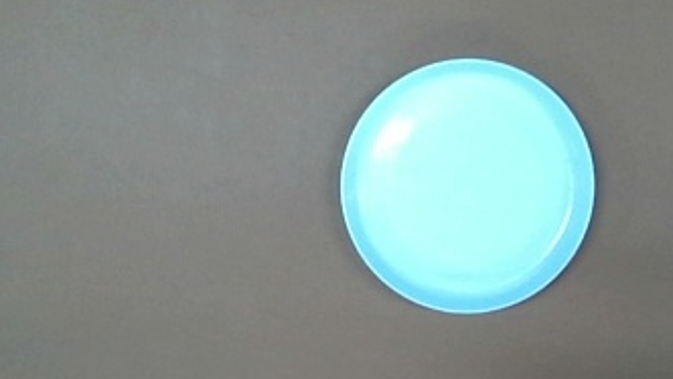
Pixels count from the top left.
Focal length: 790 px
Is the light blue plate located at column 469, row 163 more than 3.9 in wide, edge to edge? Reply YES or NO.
YES.
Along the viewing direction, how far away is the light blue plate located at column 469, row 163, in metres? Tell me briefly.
The light blue plate located at column 469, row 163 is at a depth of 0.586 m.
